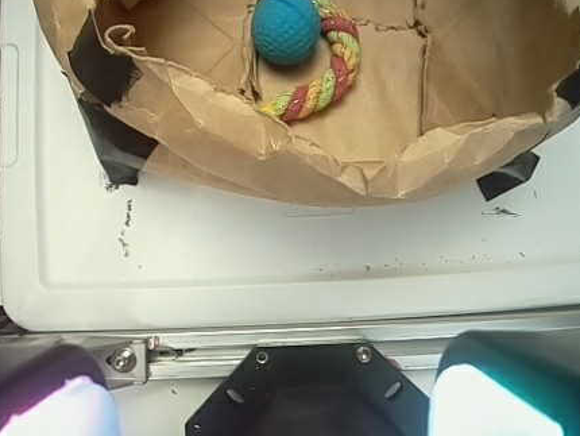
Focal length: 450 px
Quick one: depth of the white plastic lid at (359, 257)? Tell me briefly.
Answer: Roughly 27.7 cm.
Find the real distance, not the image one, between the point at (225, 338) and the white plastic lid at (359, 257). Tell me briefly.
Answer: 9.6 cm
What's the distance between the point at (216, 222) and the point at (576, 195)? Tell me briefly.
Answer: Close to 22.7 cm.
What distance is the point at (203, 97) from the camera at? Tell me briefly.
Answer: Depth: 15.4 cm.
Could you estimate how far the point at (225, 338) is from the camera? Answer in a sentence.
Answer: It's about 27.2 cm away.
